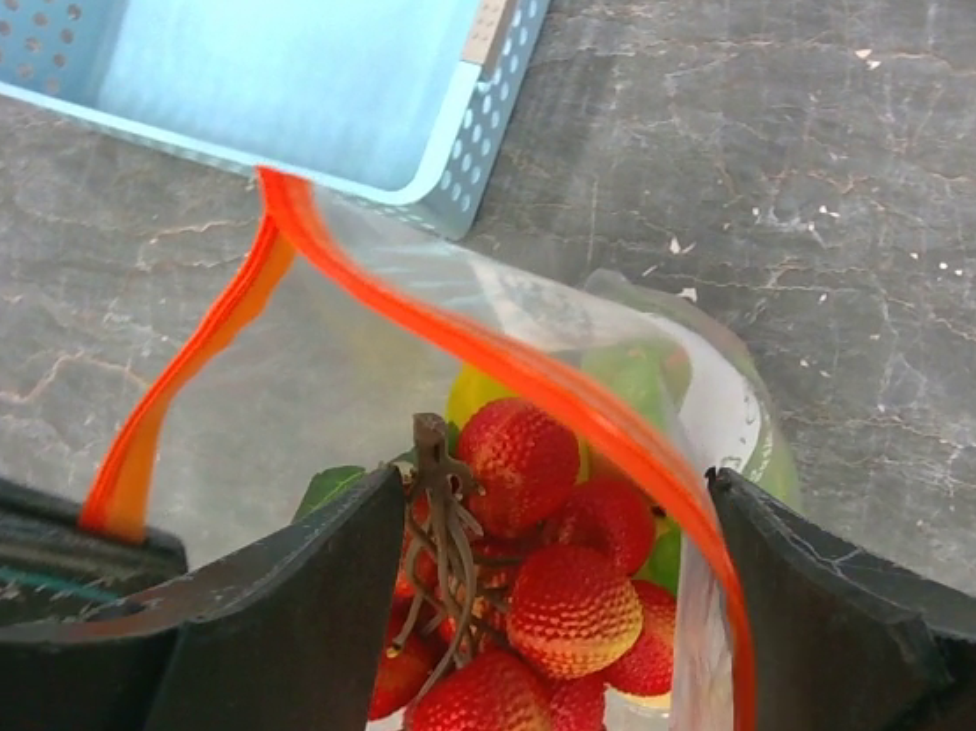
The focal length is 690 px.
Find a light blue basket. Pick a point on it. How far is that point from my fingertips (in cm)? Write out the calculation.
Where the fingertips would meet: at (552, 477), depth ≈ 14.9 cm
Light blue basket: at (371, 85), depth ≈ 37.6 cm
Forward = object depth - fingertip depth = 37.6 - 14.9 = 22.7 cm
Right of the fingertips ≈ -10.2 cm
Down from the fingertips ≈ -19.0 cm
Distance = √(forward² + right² + down²) = √(22.7² + (-10.2)² + (-19.0)²) = 31.3 cm
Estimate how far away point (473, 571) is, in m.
0.178
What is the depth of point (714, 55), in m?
0.343
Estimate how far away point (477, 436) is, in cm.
18.8
